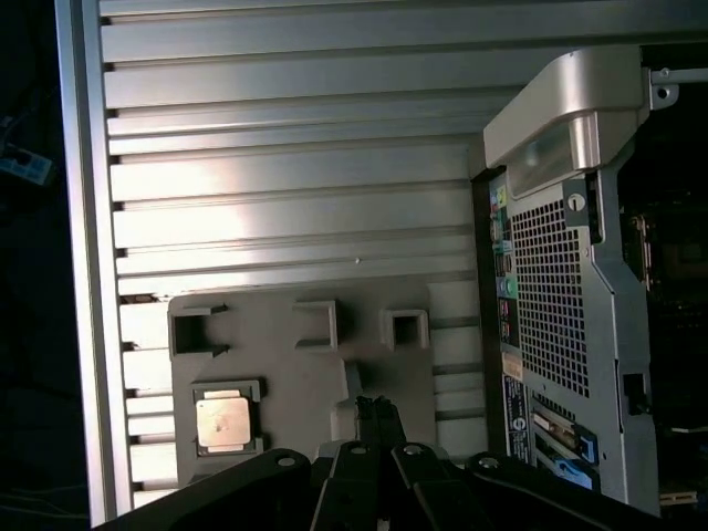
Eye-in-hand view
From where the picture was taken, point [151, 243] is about 37.2 cm away.
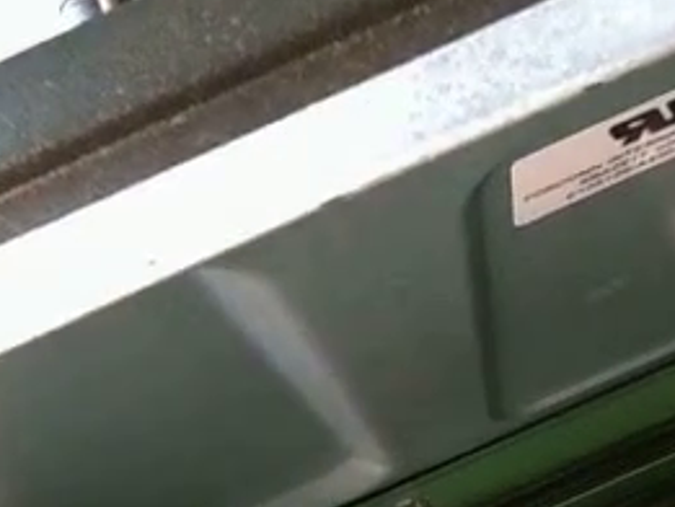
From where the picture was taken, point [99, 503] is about 15.2 cm away.
